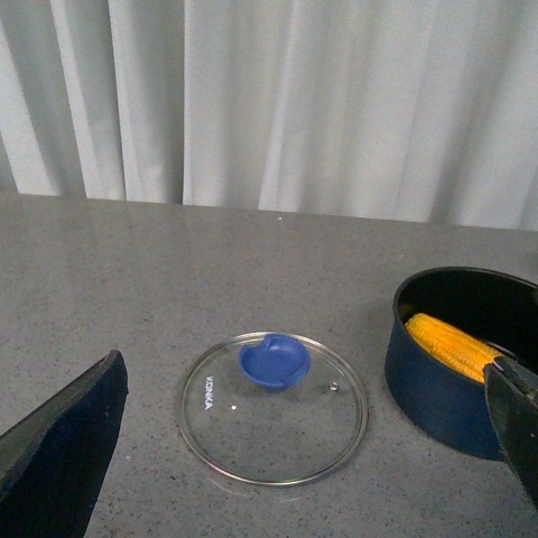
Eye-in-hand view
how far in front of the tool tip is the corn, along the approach 21.6 cm more.
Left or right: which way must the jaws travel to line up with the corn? Right, as far as I can tell.
